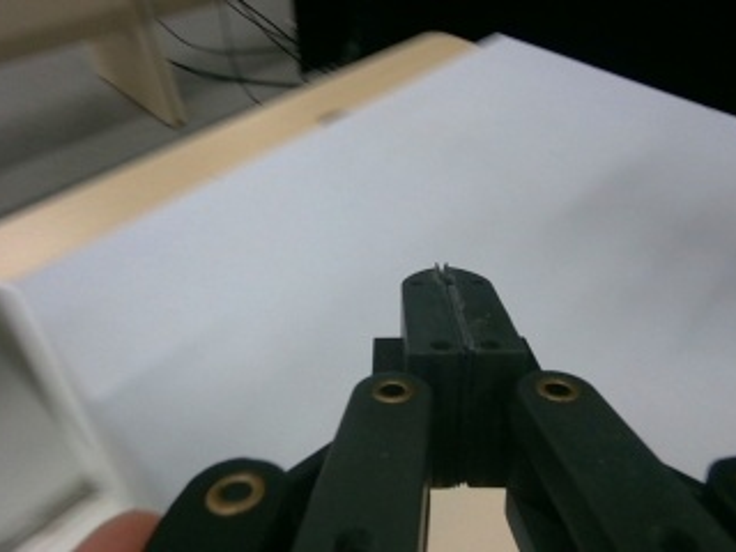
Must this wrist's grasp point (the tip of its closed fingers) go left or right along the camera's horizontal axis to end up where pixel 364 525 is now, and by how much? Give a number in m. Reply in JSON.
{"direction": "left", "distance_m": 0.018}

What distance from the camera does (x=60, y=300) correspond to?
1.061ft

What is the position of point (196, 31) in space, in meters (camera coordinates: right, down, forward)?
(-0.725, -1.044, 2.169)

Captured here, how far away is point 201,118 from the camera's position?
5.733 feet

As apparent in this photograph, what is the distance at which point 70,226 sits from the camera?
15.99 inches

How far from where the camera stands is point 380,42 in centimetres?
145.0

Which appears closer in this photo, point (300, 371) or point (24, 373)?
point (24, 373)

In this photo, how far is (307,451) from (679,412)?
7.84 inches

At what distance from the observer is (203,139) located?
1.604 ft

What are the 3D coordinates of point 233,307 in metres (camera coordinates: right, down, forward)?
(-0.083, 0.019, 0.317)

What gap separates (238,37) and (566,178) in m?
2.100

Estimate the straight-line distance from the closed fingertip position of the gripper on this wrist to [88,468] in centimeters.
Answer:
17.9

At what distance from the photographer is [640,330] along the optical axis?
0.296 metres

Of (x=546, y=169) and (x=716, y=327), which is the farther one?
(x=546, y=169)

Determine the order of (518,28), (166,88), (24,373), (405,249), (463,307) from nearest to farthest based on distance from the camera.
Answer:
(463,307) < (24,373) < (405,249) < (518,28) < (166,88)

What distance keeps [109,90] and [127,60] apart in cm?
28.3

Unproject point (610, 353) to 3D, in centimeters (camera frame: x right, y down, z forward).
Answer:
(14.3, 4.6, 28.5)

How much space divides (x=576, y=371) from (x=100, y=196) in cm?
39.5

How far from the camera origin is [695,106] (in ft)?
1.532

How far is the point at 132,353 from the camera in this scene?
0.965 feet

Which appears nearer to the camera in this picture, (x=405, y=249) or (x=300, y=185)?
(x=405, y=249)

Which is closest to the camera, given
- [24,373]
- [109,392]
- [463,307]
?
[463,307]

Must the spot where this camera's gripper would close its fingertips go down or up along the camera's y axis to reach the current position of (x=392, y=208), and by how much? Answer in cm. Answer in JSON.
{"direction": "up", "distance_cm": 5.9}

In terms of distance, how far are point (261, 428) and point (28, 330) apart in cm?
11.4

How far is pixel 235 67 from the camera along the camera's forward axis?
1977mm

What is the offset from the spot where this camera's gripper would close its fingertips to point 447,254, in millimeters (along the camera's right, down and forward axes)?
(38, -23, 232)

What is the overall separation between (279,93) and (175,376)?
5.674ft
